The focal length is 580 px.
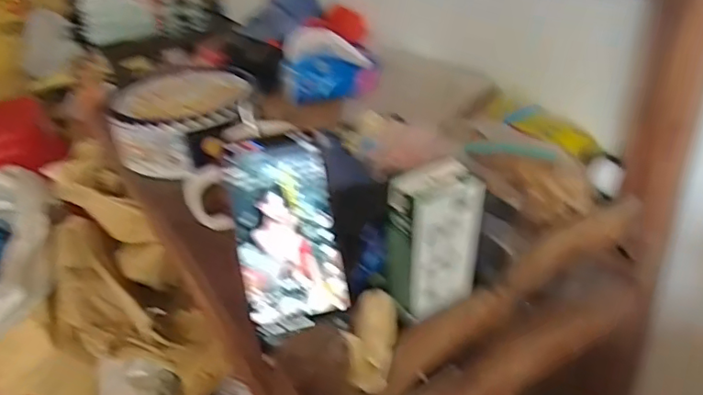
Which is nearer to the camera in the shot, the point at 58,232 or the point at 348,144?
the point at 348,144

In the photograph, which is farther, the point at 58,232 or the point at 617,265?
the point at 58,232

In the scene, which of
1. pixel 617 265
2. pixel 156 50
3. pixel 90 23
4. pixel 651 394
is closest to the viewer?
pixel 617 265

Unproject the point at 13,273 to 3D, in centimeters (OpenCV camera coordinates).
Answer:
(-53.2, 11.9, 90.5)

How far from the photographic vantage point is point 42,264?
0.935 m

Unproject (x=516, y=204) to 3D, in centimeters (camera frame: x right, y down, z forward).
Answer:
(15.0, 0.6, 52.5)

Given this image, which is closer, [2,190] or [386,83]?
[386,83]

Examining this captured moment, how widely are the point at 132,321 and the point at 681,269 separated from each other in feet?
2.490

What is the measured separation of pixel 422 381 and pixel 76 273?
0.698m

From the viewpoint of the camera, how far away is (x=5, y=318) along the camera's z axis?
2.918 feet

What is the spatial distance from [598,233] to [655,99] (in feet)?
0.404

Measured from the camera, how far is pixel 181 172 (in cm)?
70.3

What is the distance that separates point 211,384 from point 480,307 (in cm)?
44.8

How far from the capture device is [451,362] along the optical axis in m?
0.490

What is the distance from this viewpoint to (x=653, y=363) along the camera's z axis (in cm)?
63.9

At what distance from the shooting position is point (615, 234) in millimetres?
509

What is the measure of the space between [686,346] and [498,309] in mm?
269

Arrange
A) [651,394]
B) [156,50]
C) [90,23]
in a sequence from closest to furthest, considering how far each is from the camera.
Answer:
1. [651,394]
2. [90,23]
3. [156,50]

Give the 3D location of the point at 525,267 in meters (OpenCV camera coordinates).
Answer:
(0.145, 0.058, 0.479)

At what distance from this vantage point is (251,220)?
43.0 centimetres

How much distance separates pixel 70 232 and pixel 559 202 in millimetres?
793

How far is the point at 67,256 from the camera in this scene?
0.946 meters

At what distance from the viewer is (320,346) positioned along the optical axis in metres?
0.360
